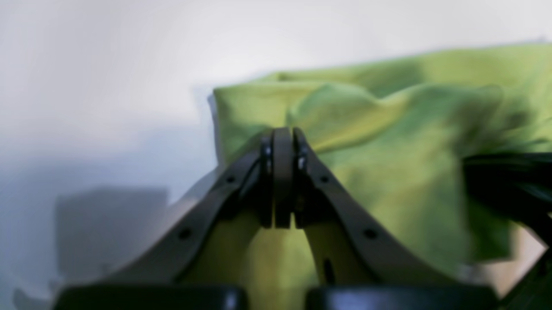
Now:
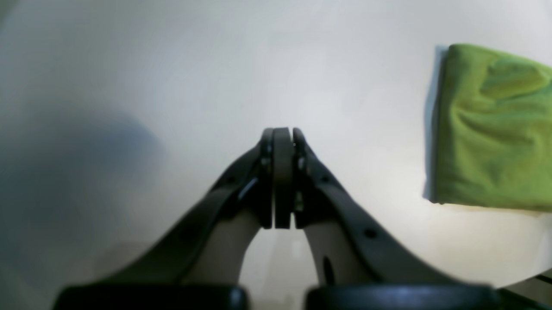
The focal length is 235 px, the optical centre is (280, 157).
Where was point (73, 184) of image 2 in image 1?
out of view
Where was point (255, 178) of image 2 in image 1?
on the gripper
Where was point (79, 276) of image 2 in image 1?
out of view
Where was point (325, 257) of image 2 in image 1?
on the gripper
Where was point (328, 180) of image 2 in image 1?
on the gripper
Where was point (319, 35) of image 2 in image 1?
out of view
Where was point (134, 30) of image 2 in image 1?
out of view
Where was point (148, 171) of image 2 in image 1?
out of view
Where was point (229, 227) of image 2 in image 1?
on the gripper
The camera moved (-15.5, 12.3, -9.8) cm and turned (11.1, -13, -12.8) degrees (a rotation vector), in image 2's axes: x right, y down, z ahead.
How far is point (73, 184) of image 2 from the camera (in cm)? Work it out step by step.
In image 1: out of view, so can't triangulate
Depth by eye ≈ 18.5 cm
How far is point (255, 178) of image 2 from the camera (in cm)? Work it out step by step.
In image 1: it moves with the camera, so can't triangulate
Depth by eye ≈ 8.8 cm
